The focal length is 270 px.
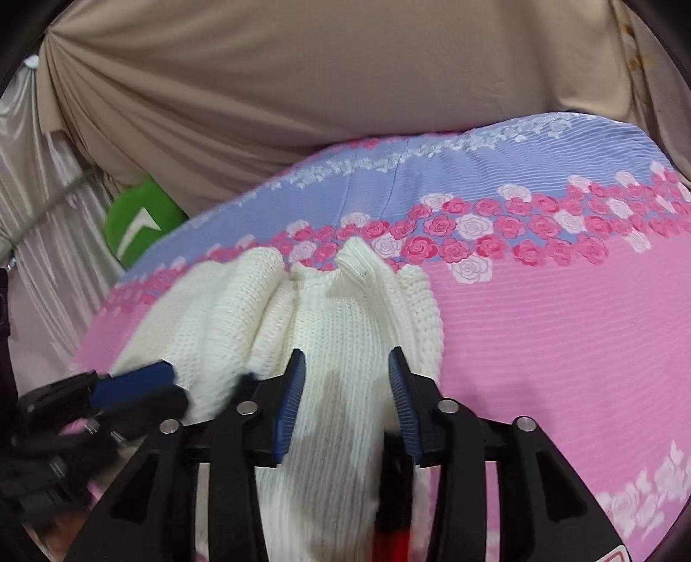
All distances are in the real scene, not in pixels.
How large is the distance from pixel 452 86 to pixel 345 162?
0.252 meters

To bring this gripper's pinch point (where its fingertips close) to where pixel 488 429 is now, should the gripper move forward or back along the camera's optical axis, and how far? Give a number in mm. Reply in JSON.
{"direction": "back", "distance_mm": 59}

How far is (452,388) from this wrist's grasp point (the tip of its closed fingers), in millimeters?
82

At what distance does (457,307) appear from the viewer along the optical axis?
19.9 centimetres

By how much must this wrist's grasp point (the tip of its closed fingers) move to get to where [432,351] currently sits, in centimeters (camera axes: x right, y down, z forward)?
(5.1, 0.0, 2.4)

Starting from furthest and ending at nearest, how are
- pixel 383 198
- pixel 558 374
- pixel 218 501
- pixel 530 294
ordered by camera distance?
pixel 383 198, pixel 530 294, pixel 558 374, pixel 218 501

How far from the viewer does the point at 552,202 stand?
0.222m

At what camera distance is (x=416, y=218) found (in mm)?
283

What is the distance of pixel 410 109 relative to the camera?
1.331 ft

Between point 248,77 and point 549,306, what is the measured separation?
0.586m

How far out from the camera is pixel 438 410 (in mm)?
74

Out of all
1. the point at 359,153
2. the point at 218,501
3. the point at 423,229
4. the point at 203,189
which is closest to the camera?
the point at 218,501

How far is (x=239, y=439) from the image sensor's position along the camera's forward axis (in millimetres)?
63

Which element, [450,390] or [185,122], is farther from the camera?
[185,122]

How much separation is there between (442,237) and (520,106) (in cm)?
37.5

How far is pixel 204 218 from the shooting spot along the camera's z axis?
558mm

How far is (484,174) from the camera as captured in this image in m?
0.286

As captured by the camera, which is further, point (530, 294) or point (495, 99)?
point (495, 99)

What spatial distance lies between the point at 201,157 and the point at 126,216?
0.386m

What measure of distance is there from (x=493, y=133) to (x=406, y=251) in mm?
279

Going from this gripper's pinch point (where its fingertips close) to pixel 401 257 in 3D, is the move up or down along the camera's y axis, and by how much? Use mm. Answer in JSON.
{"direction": "up", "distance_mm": 69}

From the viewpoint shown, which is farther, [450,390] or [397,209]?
[397,209]

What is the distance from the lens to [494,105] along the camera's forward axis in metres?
0.350

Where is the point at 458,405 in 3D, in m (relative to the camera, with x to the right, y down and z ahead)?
(0.036, 0.037, 0.075)

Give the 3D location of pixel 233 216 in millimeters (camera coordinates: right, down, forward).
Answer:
(-225, -149, 490)

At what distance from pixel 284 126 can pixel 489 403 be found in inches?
22.71

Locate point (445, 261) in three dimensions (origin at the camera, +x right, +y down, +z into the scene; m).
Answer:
(0.090, -0.027, 0.232)
